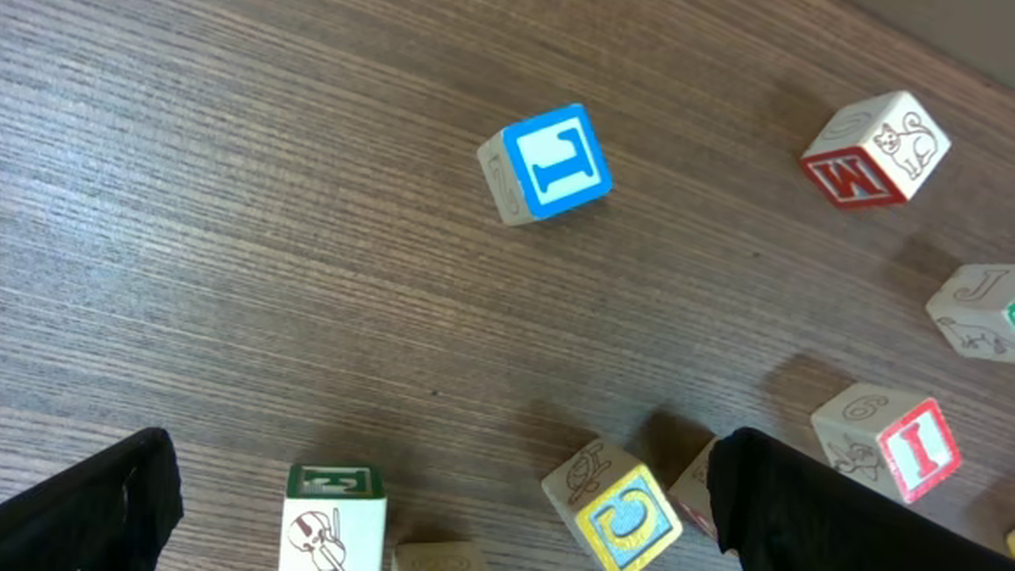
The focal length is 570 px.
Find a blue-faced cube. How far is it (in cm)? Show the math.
Location: (542, 158)
Opposite edges: (489, 186), (599, 146)
Size in the image = √((599 − 489)² + (186 − 146)²) = 117 px
Actual size ≈ 4.0 cm
Depth = focal length × actual size / size in the image = 570 × 4.0 / 117 = 19.5 cm
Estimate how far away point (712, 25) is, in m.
0.229
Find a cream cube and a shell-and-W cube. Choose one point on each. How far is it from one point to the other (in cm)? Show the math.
Cream cube: at (970, 309), depth ≈ 23.1 cm
Shell-and-W cube: at (872, 158), depth ≈ 20.8 cm
Difference across the image ≈ 8.1 cm
Depth difference = 23.1 − 20.8 = 2.3 cm
Distance = √(difference across the image² + depth difference²) = √(8.1² + 2.3²) = 8.4 cm
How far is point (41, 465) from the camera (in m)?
0.176
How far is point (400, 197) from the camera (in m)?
0.201
